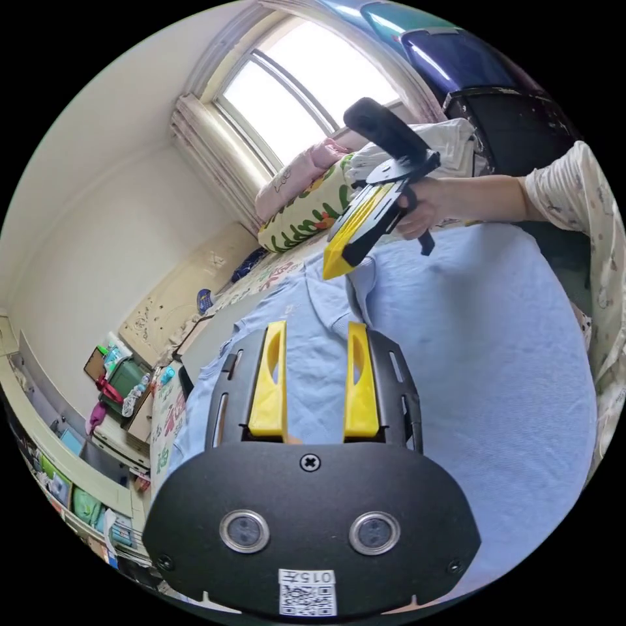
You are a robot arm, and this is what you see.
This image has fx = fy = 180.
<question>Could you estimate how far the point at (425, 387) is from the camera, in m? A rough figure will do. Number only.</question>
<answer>0.22</answer>
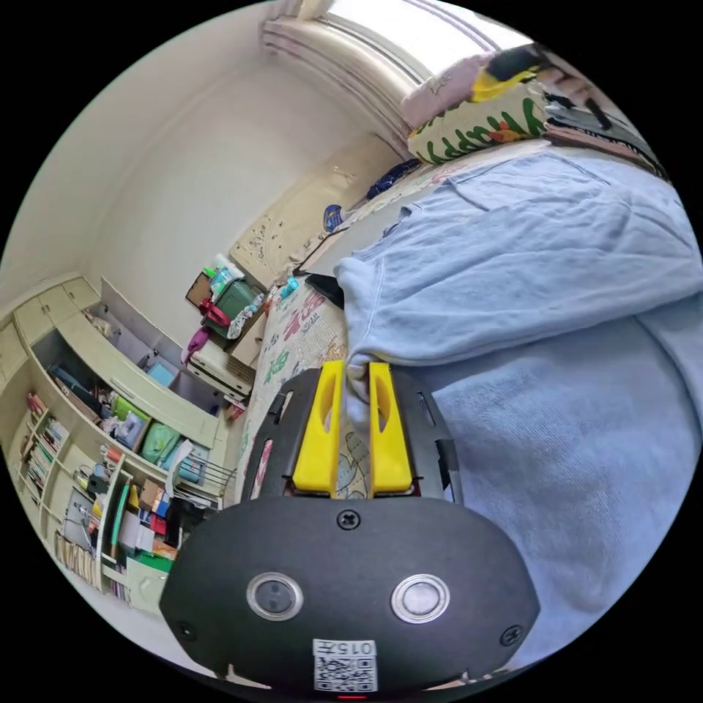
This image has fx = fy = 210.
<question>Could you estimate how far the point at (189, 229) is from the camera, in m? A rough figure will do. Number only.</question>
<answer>2.29</answer>
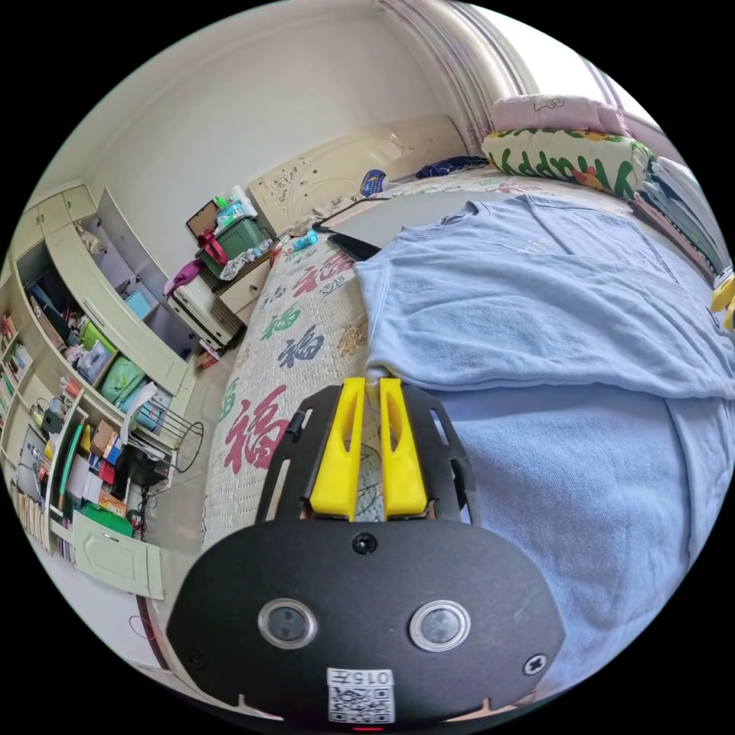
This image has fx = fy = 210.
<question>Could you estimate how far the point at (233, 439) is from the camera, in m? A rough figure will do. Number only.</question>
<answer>0.40</answer>
